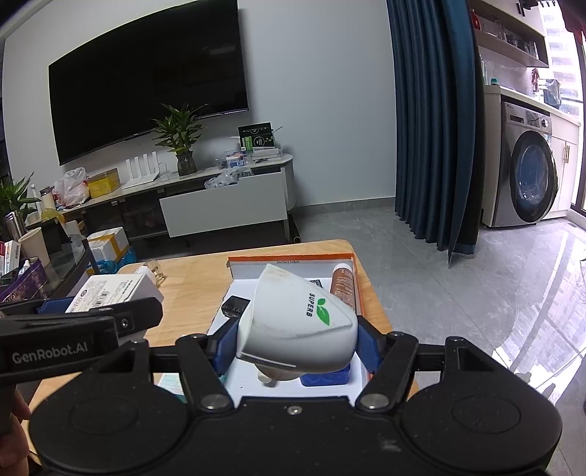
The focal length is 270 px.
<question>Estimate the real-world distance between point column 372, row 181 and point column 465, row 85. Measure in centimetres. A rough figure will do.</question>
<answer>My estimate is 100 centimetres.</answer>
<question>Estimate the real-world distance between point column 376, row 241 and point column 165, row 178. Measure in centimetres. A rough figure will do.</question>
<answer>My estimate is 124 centimetres.</answer>
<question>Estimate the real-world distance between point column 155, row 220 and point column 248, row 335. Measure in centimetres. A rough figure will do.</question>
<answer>My estimate is 153 centimetres.</answer>
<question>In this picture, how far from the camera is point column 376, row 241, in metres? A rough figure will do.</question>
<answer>Close to 1.43 metres.</answer>
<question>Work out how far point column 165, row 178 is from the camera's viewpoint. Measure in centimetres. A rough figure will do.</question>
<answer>Around 140 centimetres.</answer>
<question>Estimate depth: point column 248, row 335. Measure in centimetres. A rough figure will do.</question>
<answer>I'd estimate 10 centimetres.</answer>
